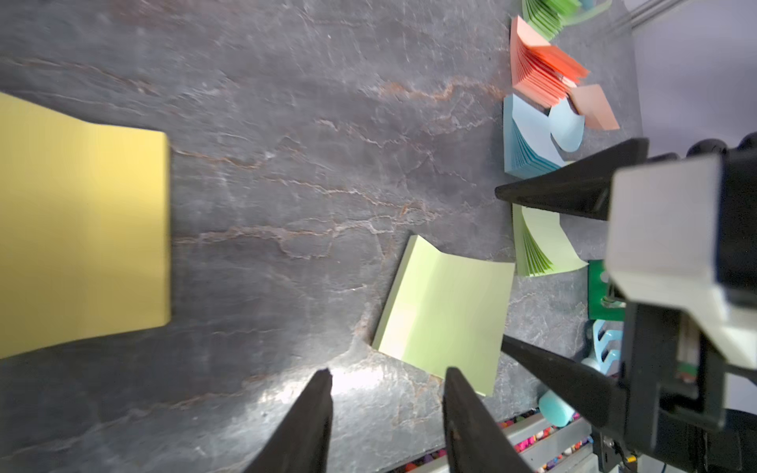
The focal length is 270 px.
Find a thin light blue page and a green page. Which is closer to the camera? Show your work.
Thin light blue page: at (566, 123), depth ≈ 35.3 cm
Green page: at (445, 309), depth ≈ 17.6 cm
Depths: 17.6 < 35.3
Closer: green page
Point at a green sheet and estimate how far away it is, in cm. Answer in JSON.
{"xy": [545, 253], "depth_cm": 24.6}
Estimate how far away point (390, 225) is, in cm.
18.6
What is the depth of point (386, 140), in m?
0.191
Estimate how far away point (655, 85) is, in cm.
59.2
